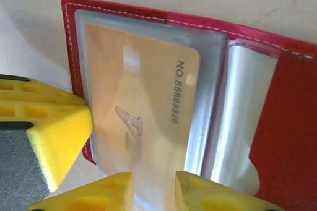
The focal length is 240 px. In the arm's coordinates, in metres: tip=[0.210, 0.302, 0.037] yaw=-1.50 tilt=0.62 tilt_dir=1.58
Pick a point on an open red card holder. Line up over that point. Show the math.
Open red card holder: pixel (301, 134)
Spot straight below the gripper: (171, 166)
Offset right in the picture ≈ 0.041 m
Offset up in the picture ≈ 0.029 m
Picture right, in the arm's axes = (cos(yaw), sin(yaw)) = (cos(-1.50), sin(-1.50)) = (0.071, -0.997)
Picture up, in the arm's axes = (-sin(yaw), cos(yaw)) = (0.997, 0.071)
Move = offset right * picture right + offset up * picture up = 0.041 * (0.071, -0.997) + 0.029 * (0.997, 0.071) = (0.032, -0.039) m
Target = tip + move = (0.210, 0.302) + (0.032, -0.039) = (0.242, 0.263) m
Distance to move = sqrt(0.032^2 + (-0.039)^2) = 0.050 m
Lined up already (within 0.02 m)? 0.050 >= 0.02, so no
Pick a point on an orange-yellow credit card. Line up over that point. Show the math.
Orange-yellow credit card: pixel (133, 109)
Spot straight below the gripper: (171, 166)
Offset right in the picture ≈ -0.020 m
Offset up in the picture ≈ 0.021 m
Picture right, in the arm's axes = (cos(yaw), sin(yaw)) = (cos(-1.50), sin(-1.50)) = (0.071, -0.997)
Picture up, in the arm's axes = (-sin(yaw), cos(yaw)) = (0.997, 0.071)
Move = offset right * picture right + offset up * picture up = -0.020 * (0.071, -0.997) + 0.021 * (0.997, 0.071) = (0.020, 0.021) m
Target = tip + move = (0.210, 0.302) + (0.020, 0.021) = (0.230, 0.323) m
Distance to move = sqrt(0.020^2 + 0.021^2) = 0.029 m
Lined up already (within 0.02 m)? 0.029 >= 0.02, so no
